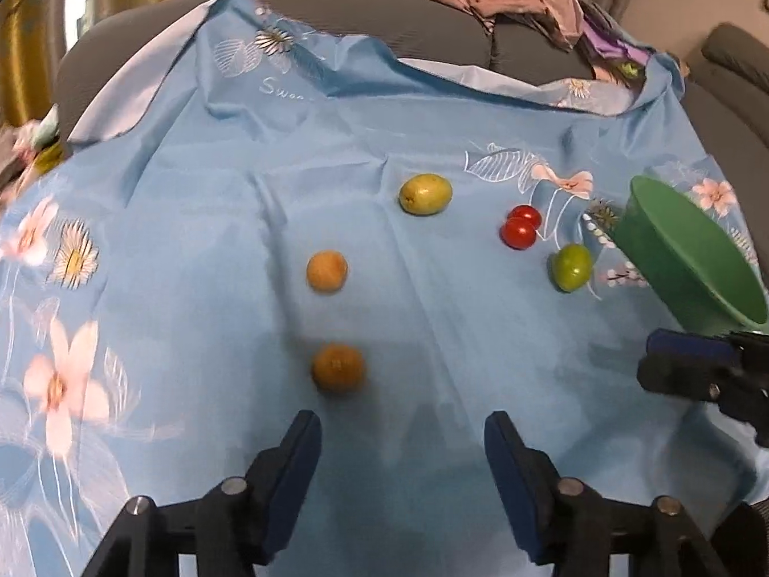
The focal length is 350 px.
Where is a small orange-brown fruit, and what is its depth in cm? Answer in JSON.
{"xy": [326, 269], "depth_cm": 20.4}
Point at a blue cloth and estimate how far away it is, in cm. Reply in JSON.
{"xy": [146, 324], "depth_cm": 17.1}
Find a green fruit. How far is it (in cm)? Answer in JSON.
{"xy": [428, 192], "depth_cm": 26.6}
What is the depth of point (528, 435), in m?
0.186
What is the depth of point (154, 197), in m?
0.215
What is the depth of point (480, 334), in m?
0.223
